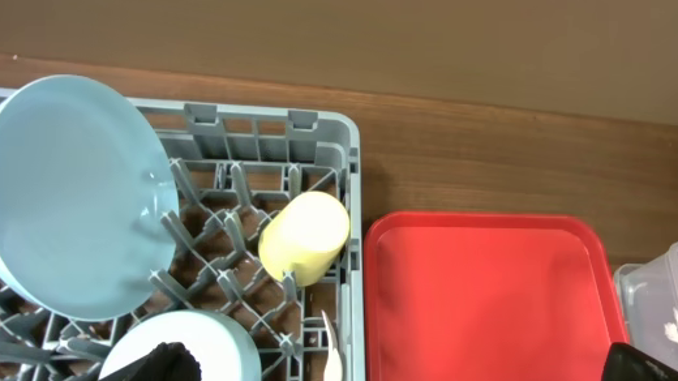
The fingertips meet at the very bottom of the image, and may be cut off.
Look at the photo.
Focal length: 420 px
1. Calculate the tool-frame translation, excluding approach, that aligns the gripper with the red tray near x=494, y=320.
To line the gripper up with the red tray near x=494, y=320 in its own frame, it should move 4.1 inches right and 9.5 inches down.
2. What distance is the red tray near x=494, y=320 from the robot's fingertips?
15.7 inches.
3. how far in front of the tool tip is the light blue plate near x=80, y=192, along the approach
Around 9.1 inches forward.
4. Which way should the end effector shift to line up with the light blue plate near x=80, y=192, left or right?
It's left for the light blue plate near x=80, y=192.
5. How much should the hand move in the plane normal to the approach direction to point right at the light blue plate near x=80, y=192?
Move the gripper 9.9 inches left and 2.2 inches down.
